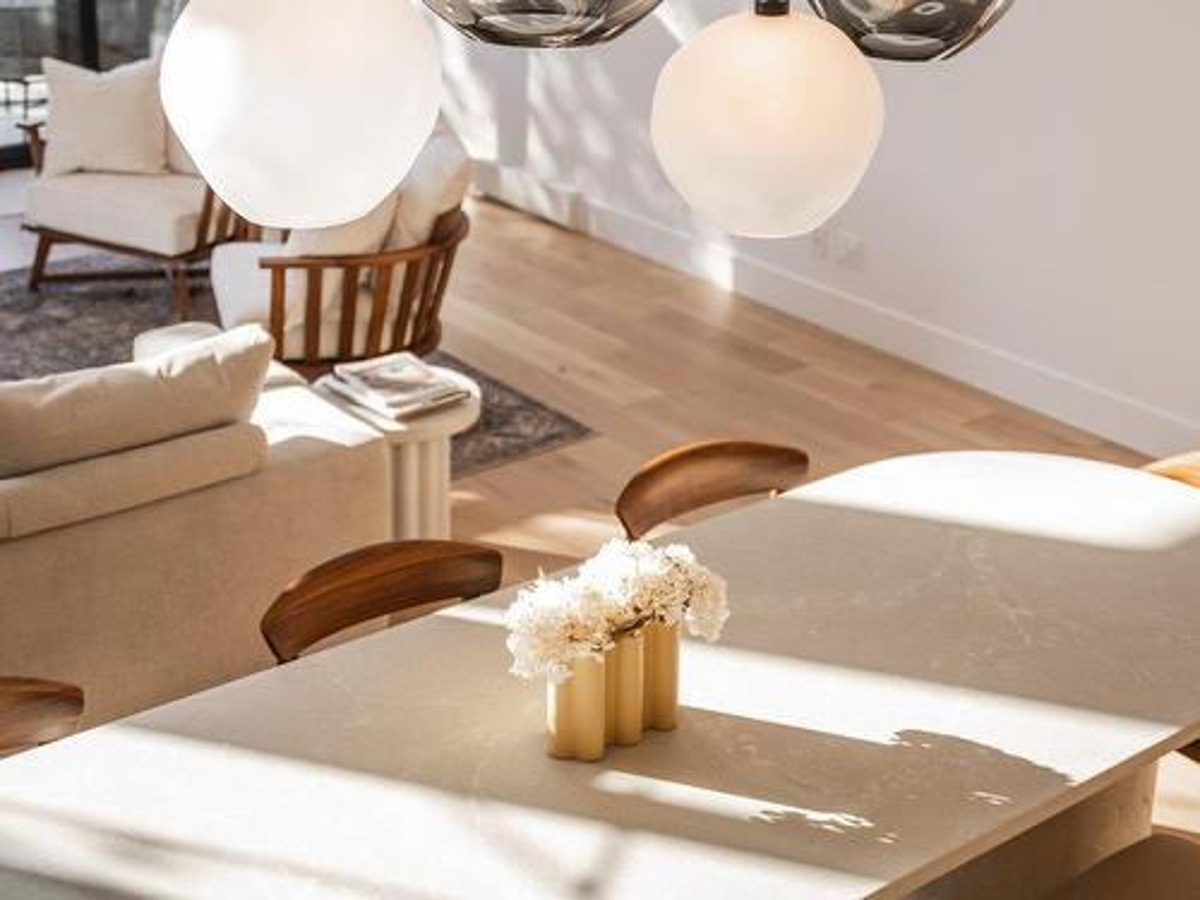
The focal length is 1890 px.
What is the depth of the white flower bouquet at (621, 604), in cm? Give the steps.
Edges: (506, 642), (726, 583)
Actual span ≈ 33.5 cm
Apparent span = √((726 − 506)² + (642 − 583)²) = 228 px
Distance from the camera = focal length × actual span / apparent span = 1890 × 33.5 / 228 = 277.7 cm
